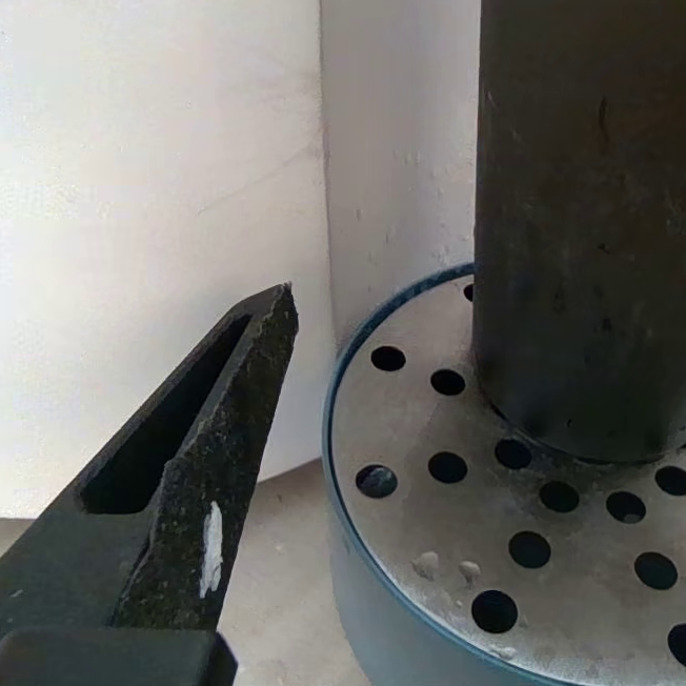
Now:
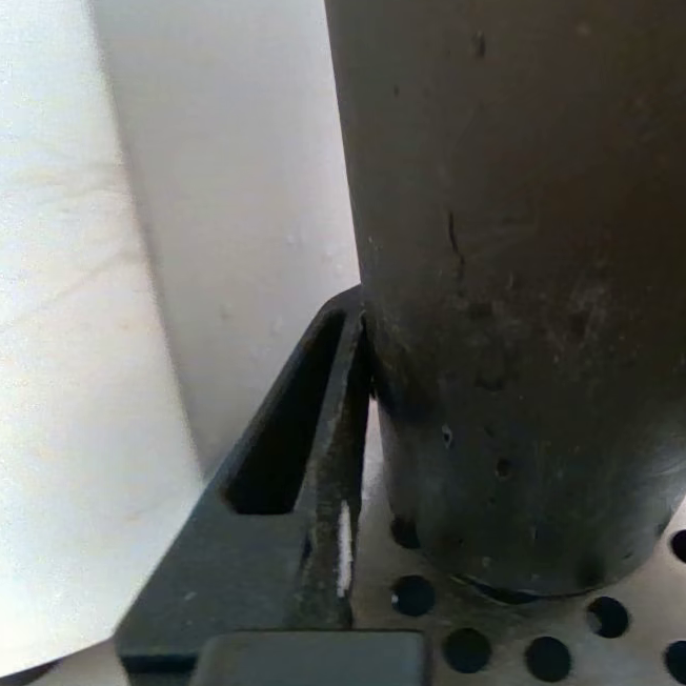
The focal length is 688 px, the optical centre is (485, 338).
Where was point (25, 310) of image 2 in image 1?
[233, 191]
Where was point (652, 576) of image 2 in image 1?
out of view
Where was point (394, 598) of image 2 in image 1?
[504, 451]
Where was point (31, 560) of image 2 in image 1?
hidden
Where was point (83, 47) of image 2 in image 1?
out of view
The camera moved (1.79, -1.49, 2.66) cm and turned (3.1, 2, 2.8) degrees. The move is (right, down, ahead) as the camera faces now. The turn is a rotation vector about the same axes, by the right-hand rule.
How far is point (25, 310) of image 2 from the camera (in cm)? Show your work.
In image 1: (233, 191)
Lens distortion: small
With the camera's turn undone = (233, 191) rotated by (-3.1, -2, -2.8) degrees = (202, 241)
Shift in x = 202 − 25 = 177 px
Pixels from centre = 202 − 485 = -283 px
Depth = (focal length × move right − pixels from centre × move ahead) ÷ shift = (688 × 1.79 − (-283) × 2.66) ÷ 177 = (1231.52 − (-752.78)) ÷ 177 = 1984.3 ÷ 177 = 11.2 cm
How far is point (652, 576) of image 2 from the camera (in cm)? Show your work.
In image 1: out of view, so can't triangulate
Depth by eye ≈ 14.8 cm
